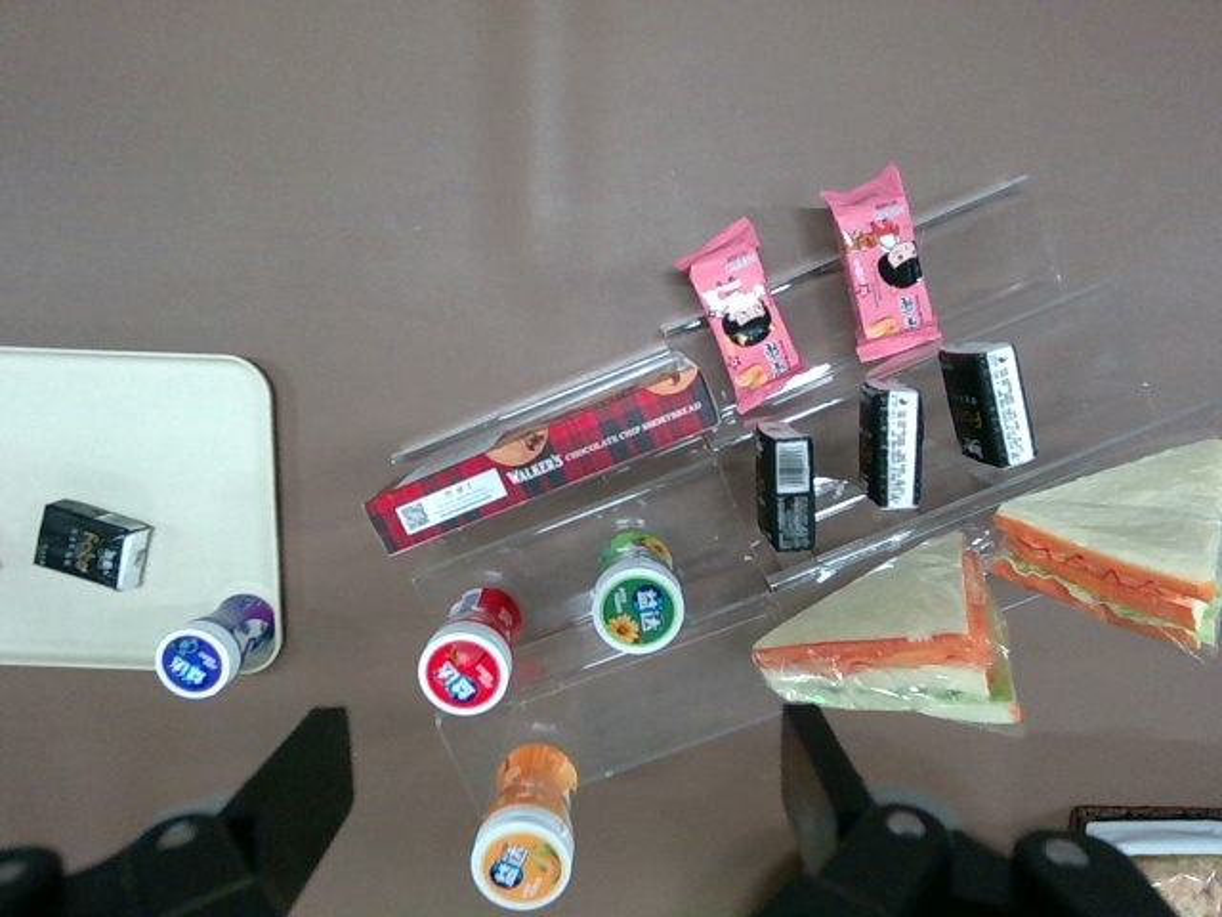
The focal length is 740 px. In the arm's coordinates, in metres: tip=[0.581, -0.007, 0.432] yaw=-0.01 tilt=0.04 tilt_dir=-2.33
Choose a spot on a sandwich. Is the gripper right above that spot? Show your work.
Sandwich: pixel (909, 639)
Spot straight below the gripper: (620, 461)
Offset right in the image ≈ 0.150 m
Offset up in the image ≈ -0.078 m
Image right, in the arm's axes = (cos(yaw), sin(yaw)) = (cos(-0.01), sin(-0.01)) = (1.000, -0.010)
Image up, in the arm's axes = (-sin(yaw), cos(yaw)) = (0.010, 1.000)
Move = offset right × image right + offset up × image up = 0.150 × (1.000, -0.010) + (-0.078) × (0.010, 1.000) = (0.149, -0.080) m
New position = tip + move = (0.581, -0.007) + (0.149, -0.080) = (0.730, -0.087) m
Length of the move = √(0.149² + (-0.080)²) = 0.169 m
Lined up (within 0.02 m)? 0.169 ≥ 0.02, so no
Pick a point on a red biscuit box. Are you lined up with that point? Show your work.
Red biscuit box: pixel (669, 409)
Spot straight below the gripper: (620, 461)
Offset right in the image ≈ 0.032 m
Offset up in the image ≈ 0.033 m
Image right, in the arm's axes = (cos(yaw), sin(yaw)) = (cos(-0.01), sin(-0.01)) = (1.000, -0.010)
Image up, in the arm's axes = (-sin(yaw), cos(yaw)) = (0.010, 1.000)
Move = offset right × image right + offset up × image up = 0.032 × (1.000, -0.010) + 0.033 × (0.010, 1.000) = (0.032, 0.033) m
New position = tip + move = (0.581, -0.007) + (0.032, 0.033) = (0.613, 0.026) m
Length of the move = √(0.032² + 0.033²) = 0.046 m
Lined up (within 0.02 m)? 0.046 ≥ 0.02, so no
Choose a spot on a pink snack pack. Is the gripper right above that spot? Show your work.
Pink snack pack: pixel (871, 214)
Spot straight below the gripper: (620, 461)
Offset right in the image ≈ 0.171 m
Offset up in the image ≈ 0.157 m
Image right, in the arm's axes = (cos(yaw), sin(yaw)) = (cos(-0.01), sin(-0.01)) = (1.000, -0.010)
Image up, in the arm's axes = (-sin(yaw), cos(yaw)) = (0.010, 1.000)
Move = offset right × image right + offset up × image up = 0.171 × (1.000, -0.010) + 0.157 × (0.010, 1.000) = (0.173, 0.155) m
New position = tip + move = (0.581, -0.007) + (0.173, 0.155) = (0.754, 0.148) m
Length of the move = √(0.173² + 0.155²) = 0.232 m
Lined up (within 0.02 m)? 0.232 ≥ 0.02, so no
